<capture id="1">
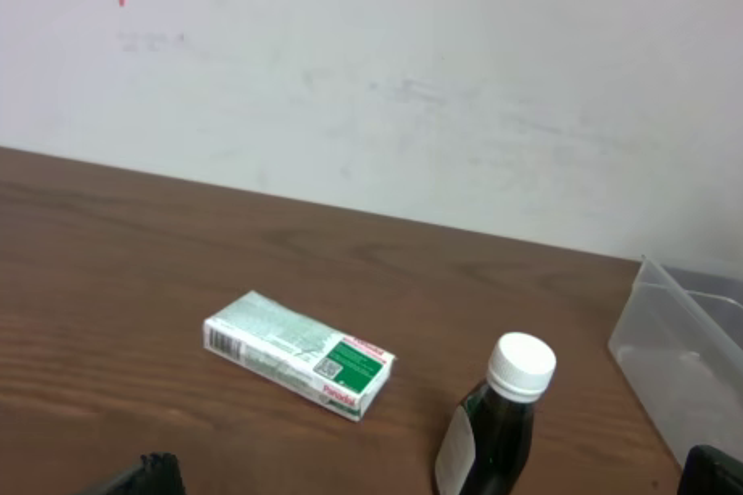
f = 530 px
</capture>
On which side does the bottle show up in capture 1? Right
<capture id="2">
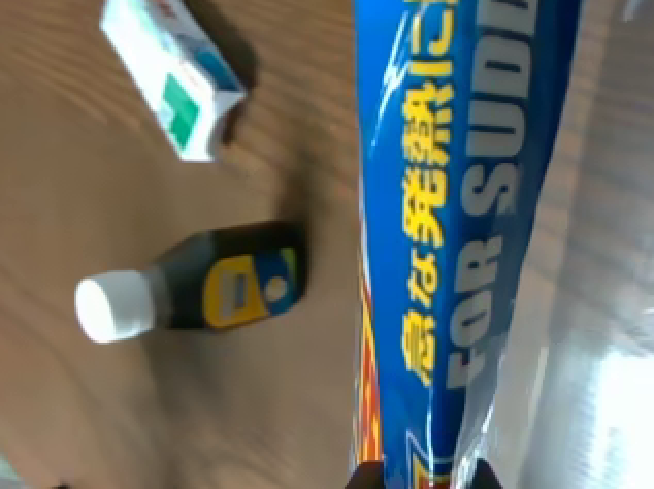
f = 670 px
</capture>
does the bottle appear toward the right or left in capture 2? Left
